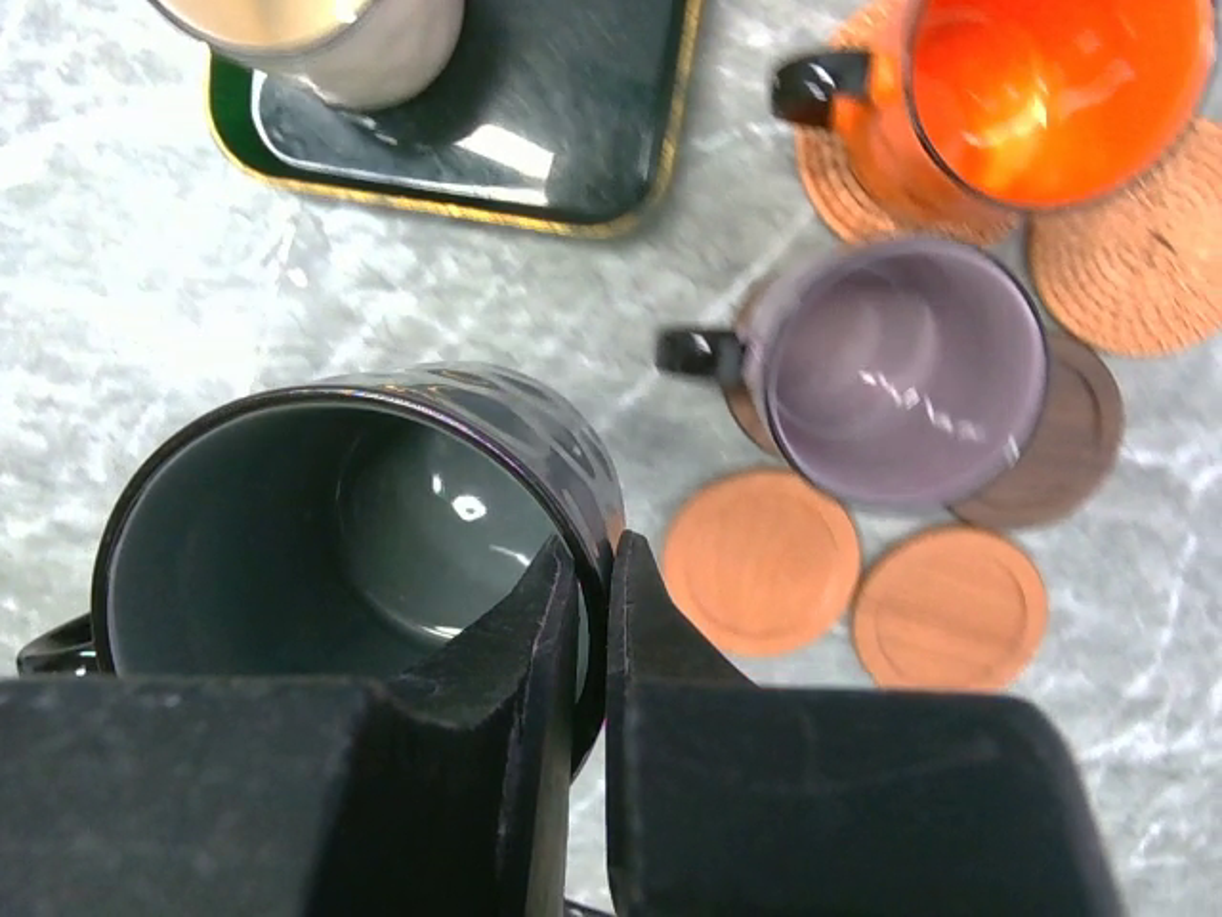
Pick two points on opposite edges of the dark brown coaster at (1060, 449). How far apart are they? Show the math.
Actual span ≈ 8.2 cm
Edges: (1009, 530), (1101, 360)
Span in the image = √((1101 - 1009)² + (530 - 360)²) = 193 px
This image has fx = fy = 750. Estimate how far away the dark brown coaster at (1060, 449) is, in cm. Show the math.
Depth = focal length × actual span / span in the image = 750 × 8.2 / 193 = 31.9 cm
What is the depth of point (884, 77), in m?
0.224
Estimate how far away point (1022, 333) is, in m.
0.234
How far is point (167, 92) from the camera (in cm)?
30.7
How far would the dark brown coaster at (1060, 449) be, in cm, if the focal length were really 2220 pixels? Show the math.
Depth = focal length × actual span / span in the image = 2220 × 8.2 / 193 = 94.3 cm
